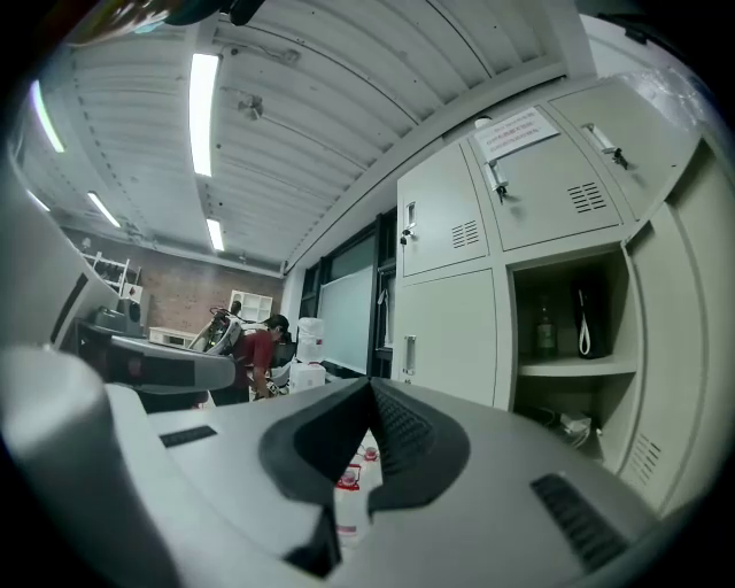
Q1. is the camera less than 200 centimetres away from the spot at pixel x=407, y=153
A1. yes

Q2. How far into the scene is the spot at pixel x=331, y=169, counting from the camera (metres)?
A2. 1.684 metres

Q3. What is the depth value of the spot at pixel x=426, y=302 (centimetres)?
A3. 45.3 centimetres

